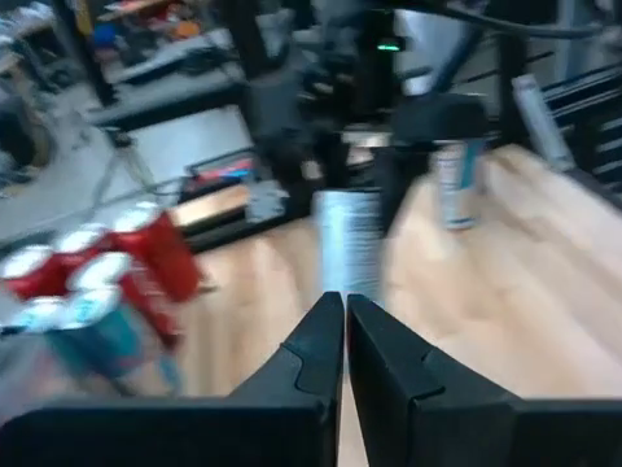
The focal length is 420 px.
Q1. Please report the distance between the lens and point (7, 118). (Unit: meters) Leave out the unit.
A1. 3.609

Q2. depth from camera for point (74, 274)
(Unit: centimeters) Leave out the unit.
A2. 46.3

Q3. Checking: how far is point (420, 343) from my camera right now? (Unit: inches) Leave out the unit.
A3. 3.0

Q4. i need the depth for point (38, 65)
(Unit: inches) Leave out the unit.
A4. 183.4

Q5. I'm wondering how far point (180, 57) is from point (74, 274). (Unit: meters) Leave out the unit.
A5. 0.765

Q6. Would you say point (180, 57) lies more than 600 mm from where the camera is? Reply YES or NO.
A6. YES

